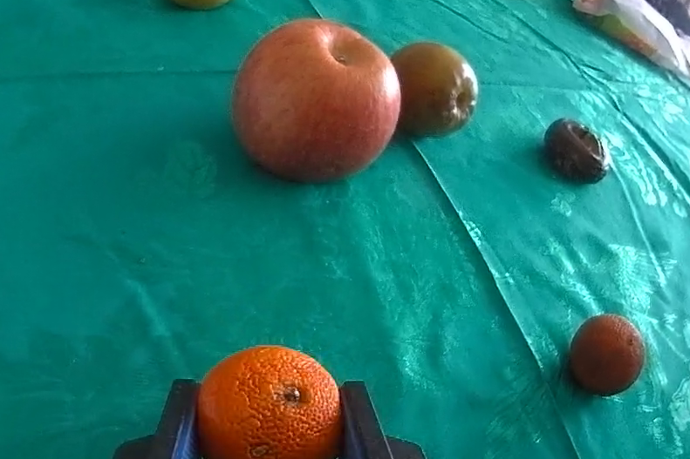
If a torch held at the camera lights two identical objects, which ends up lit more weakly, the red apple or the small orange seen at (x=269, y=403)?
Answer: The red apple
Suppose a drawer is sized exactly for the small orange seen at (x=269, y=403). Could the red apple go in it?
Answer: No
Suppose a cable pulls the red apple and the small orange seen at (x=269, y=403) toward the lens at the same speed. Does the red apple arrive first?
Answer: No
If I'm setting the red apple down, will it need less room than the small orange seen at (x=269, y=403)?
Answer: No
